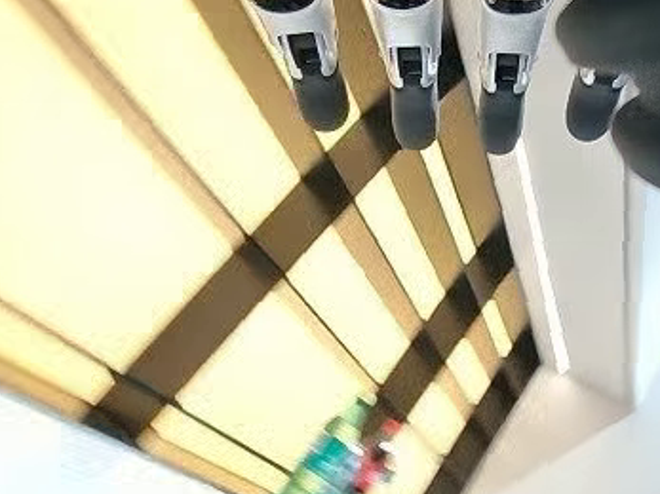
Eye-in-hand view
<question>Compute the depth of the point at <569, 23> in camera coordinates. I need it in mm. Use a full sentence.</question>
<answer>Judging by eye, the point at <569, 23> is 67 mm from the camera.</answer>
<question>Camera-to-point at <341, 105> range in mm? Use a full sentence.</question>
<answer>The photo places the point at <341, 105> at a depth of 163 mm.</answer>
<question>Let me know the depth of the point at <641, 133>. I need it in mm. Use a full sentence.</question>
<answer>The camera is separated from the point at <641, 133> by 69 mm.</answer>
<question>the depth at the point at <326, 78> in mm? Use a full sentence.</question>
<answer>Relative to the camera, the point at <326, 78> sits at a depth of 154 mm.</answer>
